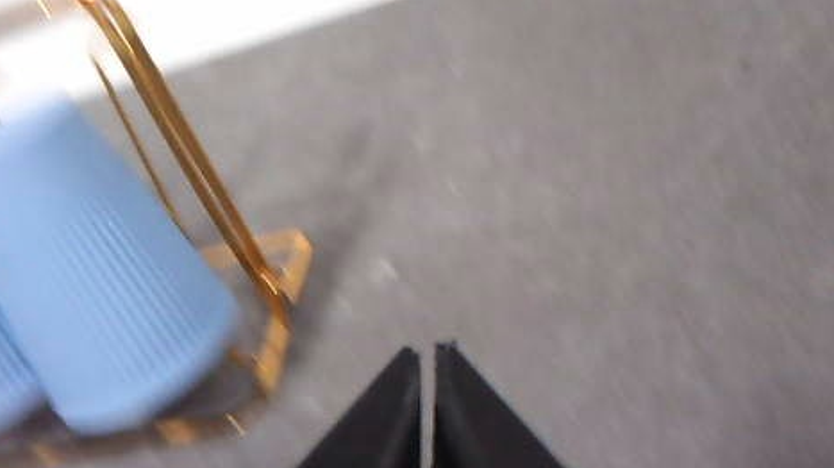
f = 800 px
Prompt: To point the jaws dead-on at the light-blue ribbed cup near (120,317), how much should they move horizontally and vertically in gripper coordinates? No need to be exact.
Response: 0.11 metres left; 0.08 metres down

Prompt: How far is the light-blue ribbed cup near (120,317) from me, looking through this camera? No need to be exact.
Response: roughly 0.30 metres

